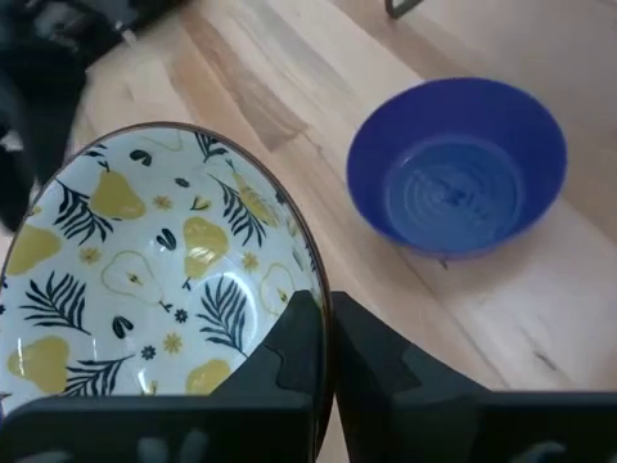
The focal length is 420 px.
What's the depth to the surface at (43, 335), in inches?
5.4

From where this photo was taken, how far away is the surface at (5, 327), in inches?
5.2

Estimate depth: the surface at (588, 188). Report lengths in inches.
10.1

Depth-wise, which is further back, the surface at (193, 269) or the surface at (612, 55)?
surface at (612, 55)

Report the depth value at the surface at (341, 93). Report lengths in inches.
13.6

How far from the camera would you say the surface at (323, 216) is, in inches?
11.9

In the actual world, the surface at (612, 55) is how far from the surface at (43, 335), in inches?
14.2

